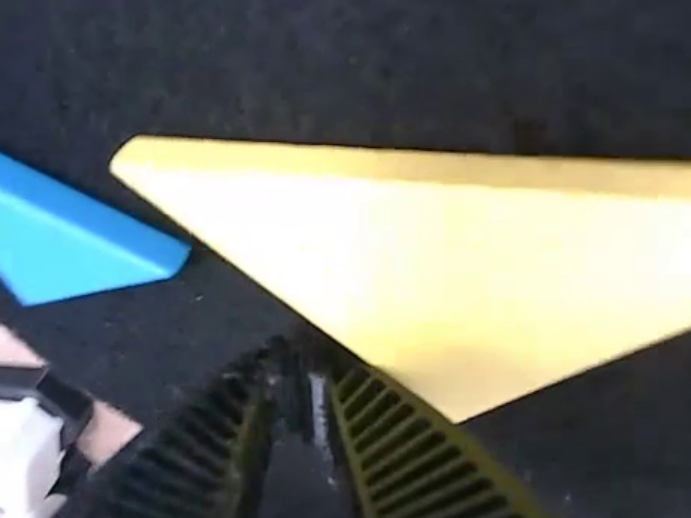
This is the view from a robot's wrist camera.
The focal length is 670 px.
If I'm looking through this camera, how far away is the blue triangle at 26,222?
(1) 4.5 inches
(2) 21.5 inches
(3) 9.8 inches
1
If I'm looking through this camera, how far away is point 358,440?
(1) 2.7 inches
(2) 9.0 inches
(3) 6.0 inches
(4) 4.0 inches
4
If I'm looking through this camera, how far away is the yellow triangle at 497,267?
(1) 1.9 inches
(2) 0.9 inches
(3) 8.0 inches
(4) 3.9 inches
4
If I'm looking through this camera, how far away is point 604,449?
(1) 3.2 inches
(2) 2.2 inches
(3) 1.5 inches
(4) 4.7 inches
4
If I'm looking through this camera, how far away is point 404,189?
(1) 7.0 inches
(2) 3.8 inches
2
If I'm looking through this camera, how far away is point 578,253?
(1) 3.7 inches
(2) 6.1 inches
1
